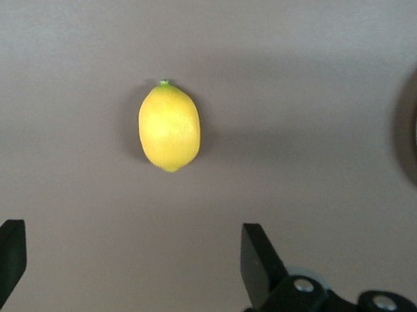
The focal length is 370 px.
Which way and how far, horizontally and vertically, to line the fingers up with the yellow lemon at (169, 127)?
You'd go 2.2 cm to the right and 2.2 cm up.
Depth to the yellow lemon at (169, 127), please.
The yellow lemon at (169, 127) sits about 35.4 cm away.
